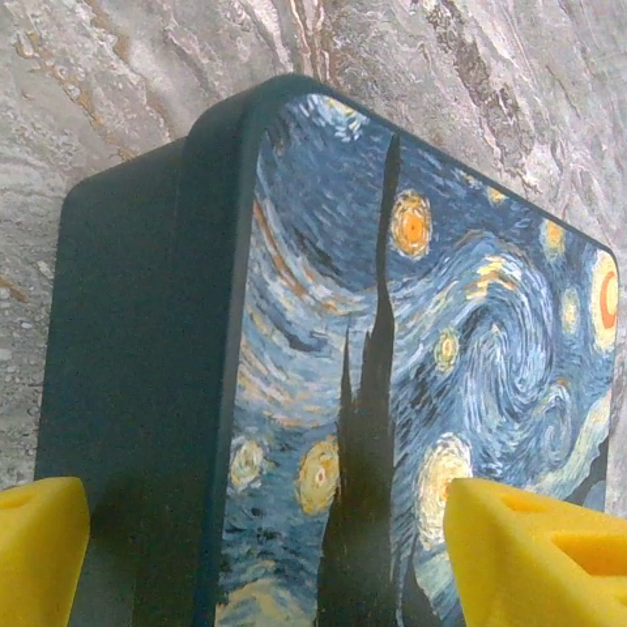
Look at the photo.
The up/down offset of the box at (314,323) from the tool axis, in the gripper frame, is 36 mm up.
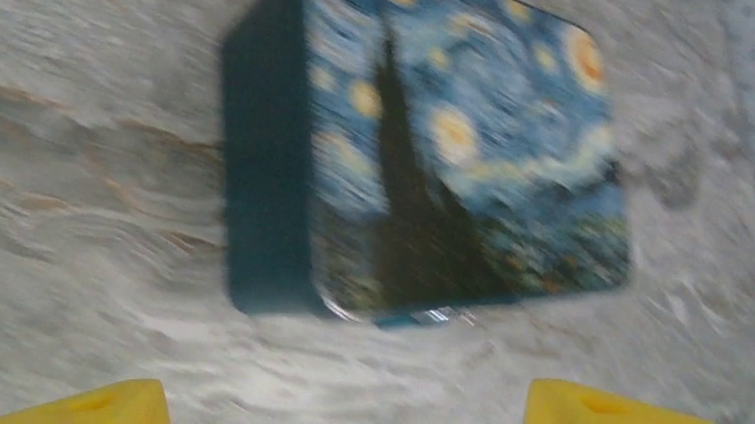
The up/down offset of the painted box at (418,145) from the tool axis, in the gripper frame, is 16 mm up.
